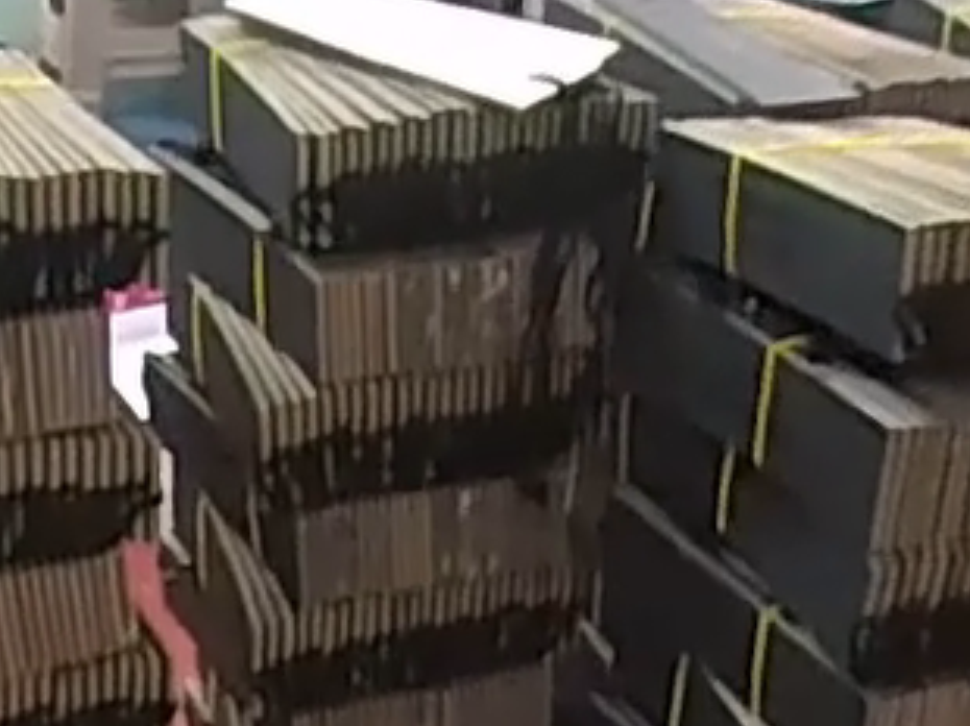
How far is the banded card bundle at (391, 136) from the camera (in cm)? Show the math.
Edge pixels: (187, 97), (645, 169)
Real size ≈ 14.1 cm
Size in the image = √((645 − 187)² + (169 − 97)²) = 464 px
Focal length ≈ 1880 px
Distance = focal length × real size / size in the image = 1880 × 14.1 / 464 = 57.1 cm
